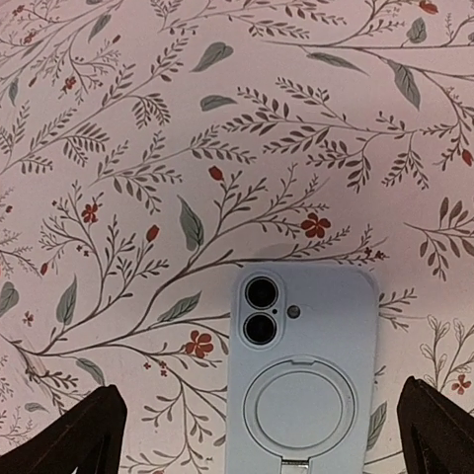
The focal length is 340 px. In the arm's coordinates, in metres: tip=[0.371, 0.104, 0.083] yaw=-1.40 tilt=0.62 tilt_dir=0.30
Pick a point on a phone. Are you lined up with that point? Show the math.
Phone: pixel (303, 326)
Where the gripper would land if lowered straight down: (272, 364)
Gap right in the picture ≈ 0.015 m
Gap up in the picture ≈ 0.019 m
Picture right, in the arm's axes = (cos(yaw), sin(yaw)) = (cos(-1.40), sin(-1.40)) = (0.170, -0.985)
Picture up, in the arm's axes = (-sin(yaw), cos(yaw)) = (0.985, 0.170)
Move = gap right × picture right + gap up × picture up = 0.015 × (0.170, -0.985) + 0.019 × (0.985, 0.170) = (0.021, -0.012) m
Goal = tip + move = (0.371, 0.104) + (0.021, -0.012) = (0.392, 0.092) m
Length of the move = √(0.021² + (-0.012)²) = 0.024 m
Lined up (within 0.02 m)? 0.024 ≥ 0.02, so no
